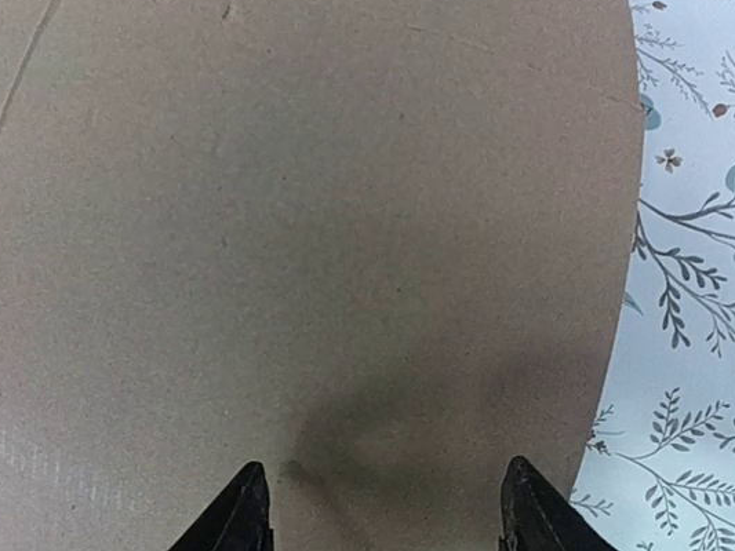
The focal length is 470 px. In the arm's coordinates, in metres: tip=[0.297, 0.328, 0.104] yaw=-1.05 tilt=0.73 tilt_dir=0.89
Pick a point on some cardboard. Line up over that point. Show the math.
Cardboard: pixel (286, 178)
Going straight down, the gripper lands at: (401, 468)
Error right in the image ~ -0.023 m
Error up in the image ~ 0.072 m
Image right, in the arm's axes = (cos(yaw), sin(yaw)) = (cos(-1.05), sin(-1.05)) = (0.498, -0.867)
Image up, in the arm's axes = (-sin(yaw), cos(yaw)) = (0.867, 0.498)
Move = error right * image right + error up * image up = -0.023 * (0.498, -0.867) + 0.072 * (0.867, 0.498) = (0.051, 0.056) m
Target = tip + move = (0.297, 0.328) + (0.051, 0.056) = (0.348, 0.384) m
Distance to move = sqrt(0.051**2 + 0.056**2) = 0.076 m
Lined up to begin with (within 0.02 m)? 0.076 >= 0.02, so no
